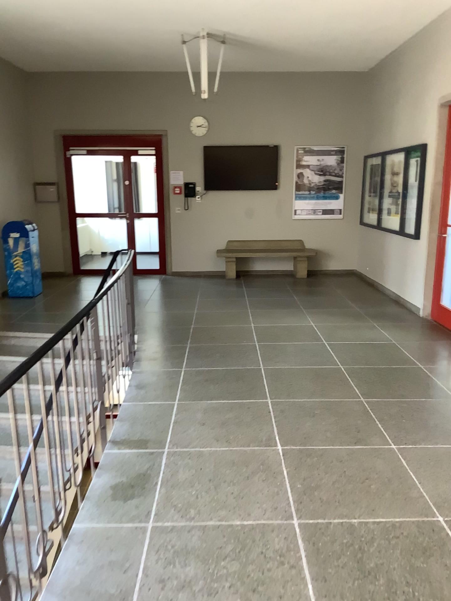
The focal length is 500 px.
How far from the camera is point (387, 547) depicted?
2.18 metres

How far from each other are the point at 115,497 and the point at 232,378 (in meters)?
1.73

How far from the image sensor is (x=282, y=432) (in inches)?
126

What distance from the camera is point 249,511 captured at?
2424 mm

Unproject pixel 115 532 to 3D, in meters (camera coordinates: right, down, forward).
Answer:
(-0.50, 1.10, 2.29)

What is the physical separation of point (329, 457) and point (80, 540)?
4.64 feet

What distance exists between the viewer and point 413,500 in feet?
8.16

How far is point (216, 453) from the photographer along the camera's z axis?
2.97 metres

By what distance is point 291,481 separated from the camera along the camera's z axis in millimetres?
2672

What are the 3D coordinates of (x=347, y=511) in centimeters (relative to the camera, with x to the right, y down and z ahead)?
(60, 105, 241)

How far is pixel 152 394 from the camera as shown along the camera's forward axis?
384 cm

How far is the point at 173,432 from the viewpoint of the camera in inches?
128

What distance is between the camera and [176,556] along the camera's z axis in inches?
84.4

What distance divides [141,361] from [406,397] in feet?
7.47

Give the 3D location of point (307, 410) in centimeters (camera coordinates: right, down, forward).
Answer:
(58, 82, 349)
